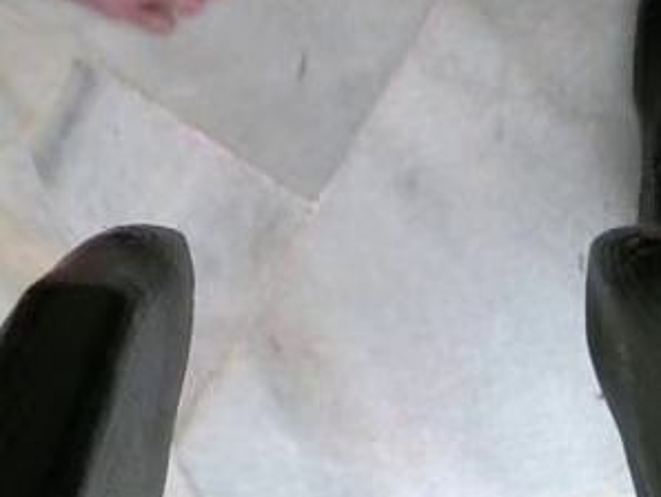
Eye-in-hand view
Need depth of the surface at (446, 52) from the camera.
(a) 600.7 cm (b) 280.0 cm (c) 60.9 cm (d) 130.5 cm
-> c
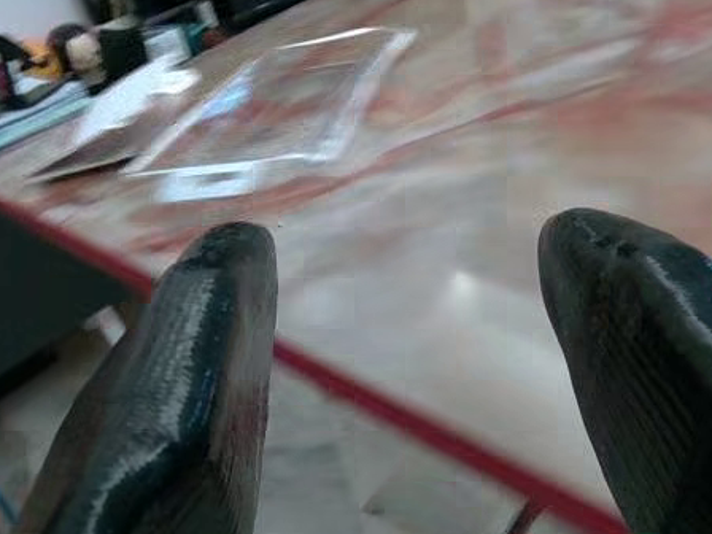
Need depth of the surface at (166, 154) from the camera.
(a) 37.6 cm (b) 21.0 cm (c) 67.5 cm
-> a
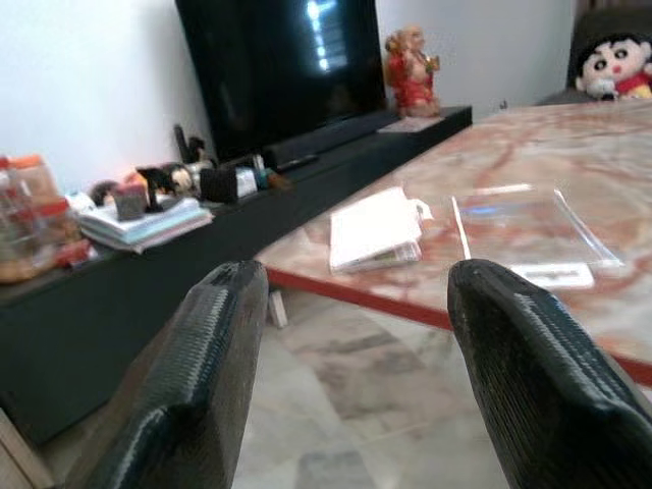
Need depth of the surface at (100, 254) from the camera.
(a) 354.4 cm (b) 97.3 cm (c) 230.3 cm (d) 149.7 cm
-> b
